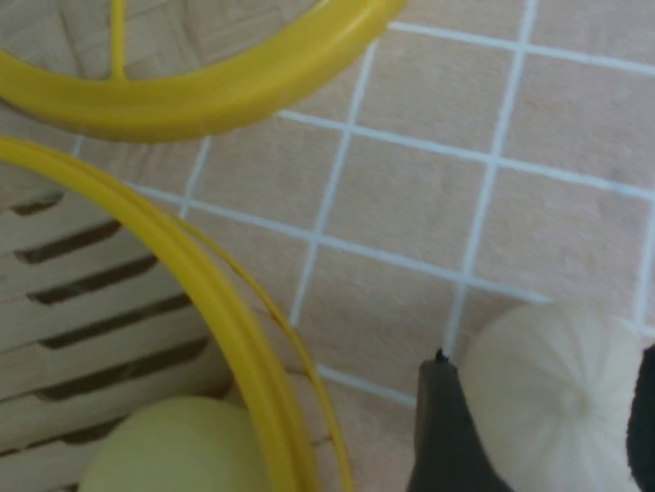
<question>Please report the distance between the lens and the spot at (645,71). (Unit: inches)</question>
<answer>7.8 inches</answer>
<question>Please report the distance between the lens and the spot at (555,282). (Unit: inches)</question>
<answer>7.4 inches</answer>
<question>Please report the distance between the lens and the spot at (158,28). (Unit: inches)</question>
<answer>8.2 inches</answer>
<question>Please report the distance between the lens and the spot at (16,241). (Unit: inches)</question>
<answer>7.5 inches</answer>
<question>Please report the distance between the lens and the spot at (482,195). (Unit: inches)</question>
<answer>7.8 inches</answer>
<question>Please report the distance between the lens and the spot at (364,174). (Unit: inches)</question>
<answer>8.1 inches</answer>
